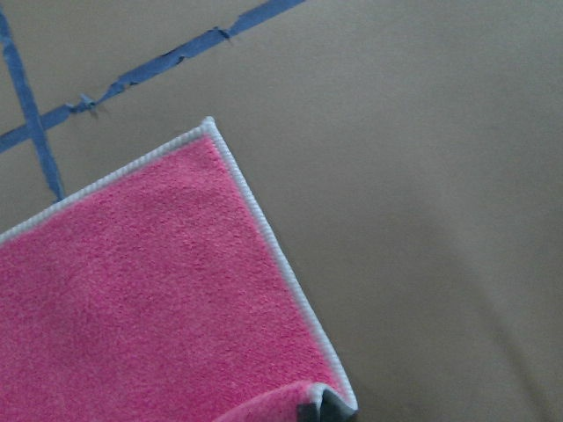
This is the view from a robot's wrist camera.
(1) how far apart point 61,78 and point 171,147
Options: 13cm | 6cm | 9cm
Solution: 9cm
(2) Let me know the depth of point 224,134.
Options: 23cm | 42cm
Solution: 23cm
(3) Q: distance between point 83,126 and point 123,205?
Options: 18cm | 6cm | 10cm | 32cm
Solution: 6cm
